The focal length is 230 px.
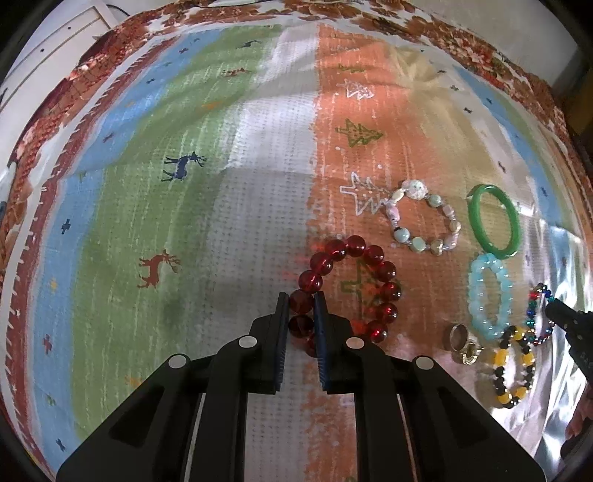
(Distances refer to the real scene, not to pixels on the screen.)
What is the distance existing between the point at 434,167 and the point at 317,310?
169 mm

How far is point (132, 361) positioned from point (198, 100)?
0.240m

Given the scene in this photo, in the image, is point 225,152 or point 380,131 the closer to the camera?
point 225,152

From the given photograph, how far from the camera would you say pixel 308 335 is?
0.377 feet

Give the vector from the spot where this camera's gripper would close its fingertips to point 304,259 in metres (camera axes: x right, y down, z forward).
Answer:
(0.002, -0.026, 0.005)

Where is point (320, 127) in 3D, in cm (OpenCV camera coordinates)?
(1.7, -10.1, 17.8)

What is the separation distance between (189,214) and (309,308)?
9.9 centimetres

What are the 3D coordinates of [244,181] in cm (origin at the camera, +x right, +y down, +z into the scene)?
(-4.0, -4.4, 15.2)

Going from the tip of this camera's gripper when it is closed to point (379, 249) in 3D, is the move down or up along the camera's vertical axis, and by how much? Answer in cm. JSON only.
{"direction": "up", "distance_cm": 3.2}

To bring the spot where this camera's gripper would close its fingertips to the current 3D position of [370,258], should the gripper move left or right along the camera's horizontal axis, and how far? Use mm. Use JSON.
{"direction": "right", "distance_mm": 43}

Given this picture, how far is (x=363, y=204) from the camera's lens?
0.154 metres

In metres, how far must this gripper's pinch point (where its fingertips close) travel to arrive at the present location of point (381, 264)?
0.056

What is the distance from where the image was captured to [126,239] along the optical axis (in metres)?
0.130

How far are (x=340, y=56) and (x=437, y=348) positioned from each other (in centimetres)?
35.6

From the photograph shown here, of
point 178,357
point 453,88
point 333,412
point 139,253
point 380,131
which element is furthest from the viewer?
point 453,88

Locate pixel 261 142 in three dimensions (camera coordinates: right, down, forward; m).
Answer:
(-0.031, -0.081, 0.166)

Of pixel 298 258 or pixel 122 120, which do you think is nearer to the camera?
pixel 298 258

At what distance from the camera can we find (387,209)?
0.153 m

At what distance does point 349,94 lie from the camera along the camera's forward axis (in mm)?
200

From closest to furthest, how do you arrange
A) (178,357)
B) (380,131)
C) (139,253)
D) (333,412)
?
(178,357), (333,412), (139,253), (380,131)

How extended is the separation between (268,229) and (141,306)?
3.87 inches

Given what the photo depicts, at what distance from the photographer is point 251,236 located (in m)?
0.138

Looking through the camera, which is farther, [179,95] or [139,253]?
[179,95]

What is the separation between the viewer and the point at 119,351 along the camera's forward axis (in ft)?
0.335

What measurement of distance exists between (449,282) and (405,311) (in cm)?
4.4

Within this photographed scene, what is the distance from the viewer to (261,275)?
130mm

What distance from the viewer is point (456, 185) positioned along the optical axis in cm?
16.8
